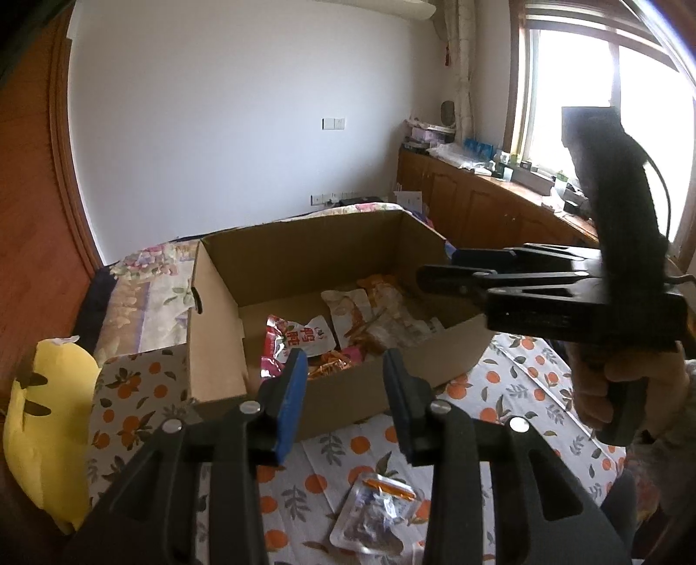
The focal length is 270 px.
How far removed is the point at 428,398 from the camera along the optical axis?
8.4cm

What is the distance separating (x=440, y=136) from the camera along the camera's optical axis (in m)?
1.728

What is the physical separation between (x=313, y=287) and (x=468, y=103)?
1.995 meters

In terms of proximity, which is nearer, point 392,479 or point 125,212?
point 392,479

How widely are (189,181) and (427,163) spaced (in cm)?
169.9

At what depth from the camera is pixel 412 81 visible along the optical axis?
5.379ft

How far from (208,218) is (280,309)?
1710 millimetres

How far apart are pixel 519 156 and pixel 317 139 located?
146.1 cm

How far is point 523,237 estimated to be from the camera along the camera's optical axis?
1.204 meters

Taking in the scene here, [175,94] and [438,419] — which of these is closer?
[438,419]

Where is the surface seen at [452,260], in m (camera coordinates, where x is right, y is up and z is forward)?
(0.088, 0.023, 0.209)

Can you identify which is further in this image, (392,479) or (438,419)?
(392,479)

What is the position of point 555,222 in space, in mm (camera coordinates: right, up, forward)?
(1027, 323, 987)

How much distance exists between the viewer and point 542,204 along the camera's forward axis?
3.394ft

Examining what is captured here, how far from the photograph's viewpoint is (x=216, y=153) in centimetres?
148.5

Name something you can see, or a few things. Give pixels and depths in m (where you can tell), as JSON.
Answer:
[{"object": "bright window", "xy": [576, 76]}, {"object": "plain white wall", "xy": [226, 131], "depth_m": 1.421}]

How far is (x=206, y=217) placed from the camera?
5.628ft

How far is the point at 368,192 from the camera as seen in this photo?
2137 mm
